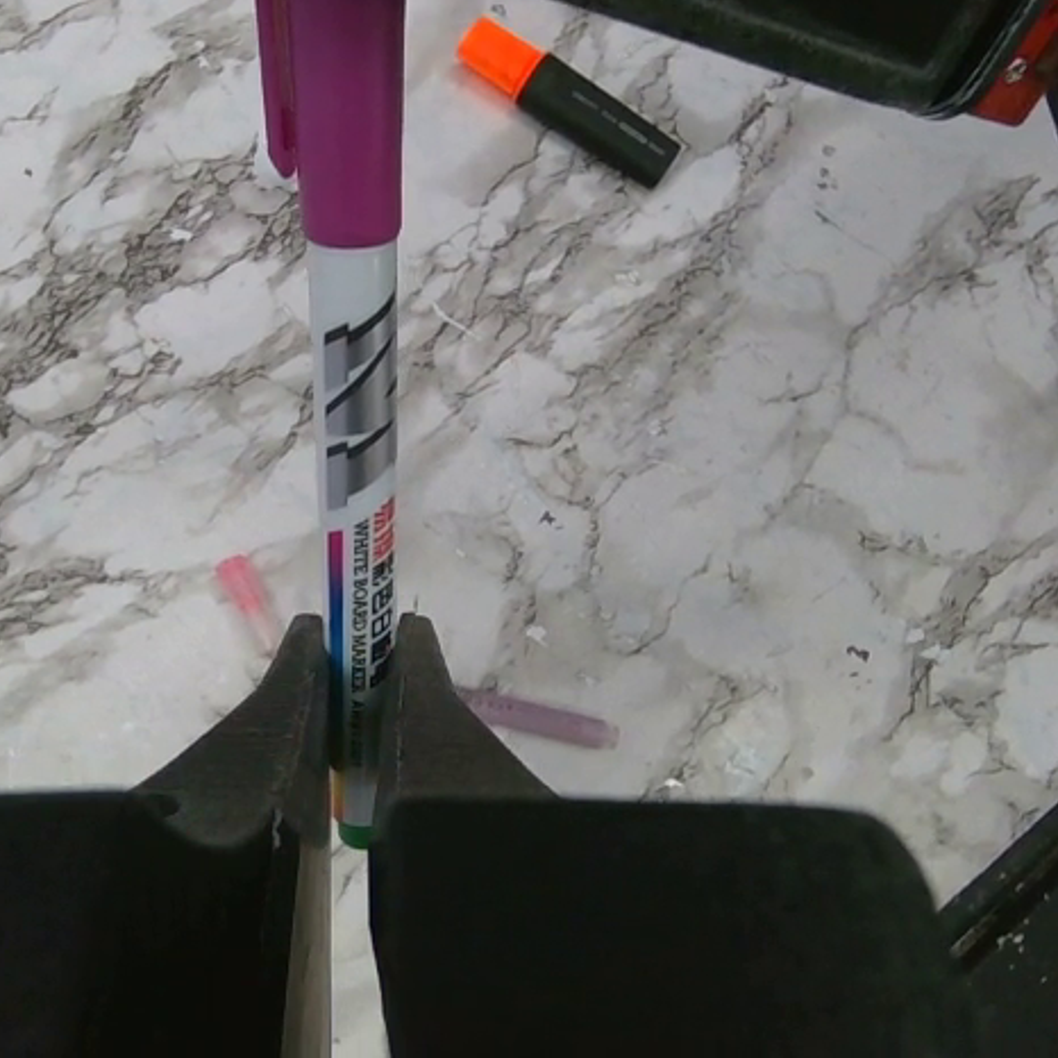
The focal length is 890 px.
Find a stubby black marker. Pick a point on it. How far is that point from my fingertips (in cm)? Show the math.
Where the fingertips would meet: pixel (371, 637), depth ≈ 14.9 cm
Stubby black marker: pixel (564, 98), depth ≈ 39.0 cm
Ahead = object depth - fingertip depth = 39.0 - 14.9 = 24.1 cm
Right of the fingertips ≈ 7.4 cm
Down from the fingertips ≈ -20.6 cm
Total distance = sqrt(ahead^2 + right^2 + down^2) = sqrt(24.1^2 + 7.4^2 + (-20.6)^2) = 32.6 cm
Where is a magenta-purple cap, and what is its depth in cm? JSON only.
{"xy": [330, 23], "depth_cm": 8.8}
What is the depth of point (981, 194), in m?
0.412
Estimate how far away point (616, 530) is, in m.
0.363
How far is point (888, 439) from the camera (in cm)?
38.1
